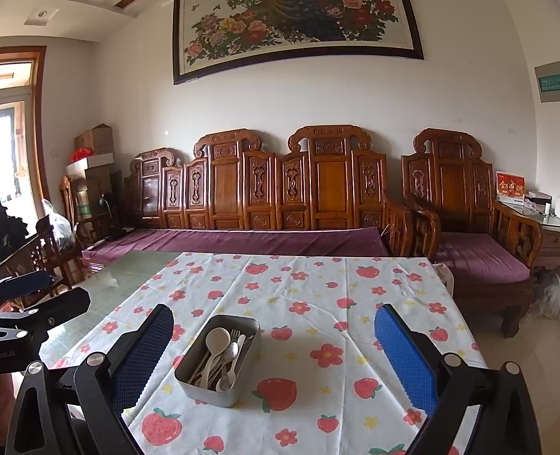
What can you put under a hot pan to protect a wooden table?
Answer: A trivet or heatproof mat
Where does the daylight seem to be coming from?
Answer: Daylight seems to come from the glazed doorway or window on the left side.
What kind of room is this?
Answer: It looks like a living room with carved wooden seating along the back wall.
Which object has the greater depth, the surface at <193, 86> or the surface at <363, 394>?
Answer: surface at <193, 86>
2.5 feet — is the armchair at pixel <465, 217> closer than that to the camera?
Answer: No
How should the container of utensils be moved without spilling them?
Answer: Grip its sides and keep it level.
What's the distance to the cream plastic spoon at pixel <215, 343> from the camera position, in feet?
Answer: 1.6
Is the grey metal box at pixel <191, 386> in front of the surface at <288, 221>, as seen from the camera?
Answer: Yes
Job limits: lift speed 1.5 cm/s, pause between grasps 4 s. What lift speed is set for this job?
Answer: The lift speed is set to 1.5 cm/s.
